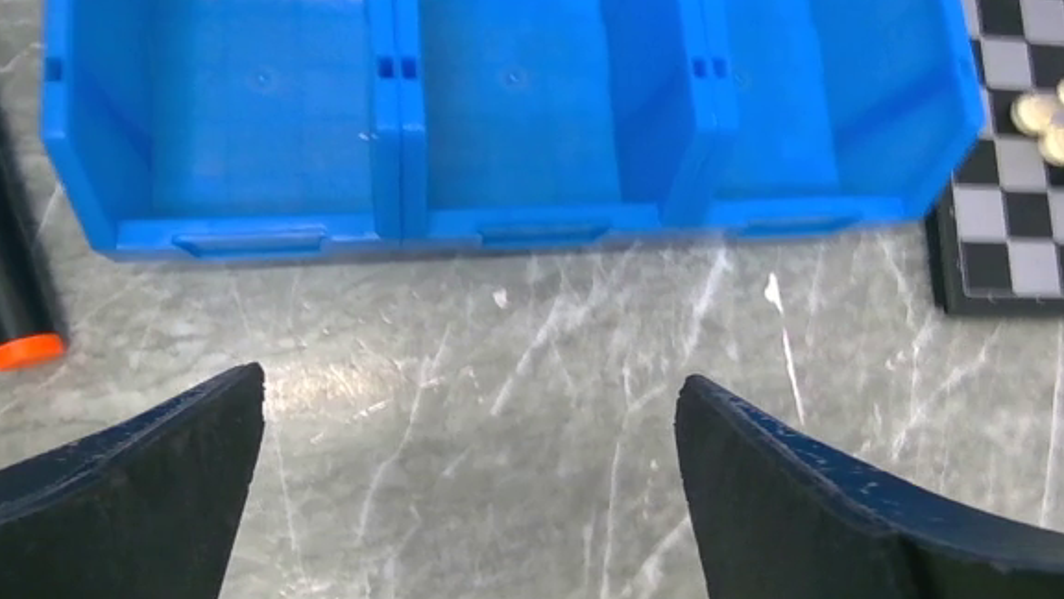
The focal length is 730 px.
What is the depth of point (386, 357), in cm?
41.9
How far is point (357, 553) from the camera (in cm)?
39.9
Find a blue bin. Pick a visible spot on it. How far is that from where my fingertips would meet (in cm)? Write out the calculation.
Where the fingertips would meet: pixel (467, 384), depth ≈ 14.9 cm
Blue bin: pixel (222, 119), depth ≈ 42.4 cm
Ahead = object depth − fingertip depth = 42.4 − 14.9 = 27.5 cm
Right of the fingertips ≈ -15.5 cm
Down from the fingertips ≈ -12.3 cm
Distance = √(ahead² + right² + down²) = √(27.5² + (-15.5)² + (-12.3)²) = 33.9 cm
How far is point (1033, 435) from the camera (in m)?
0.47
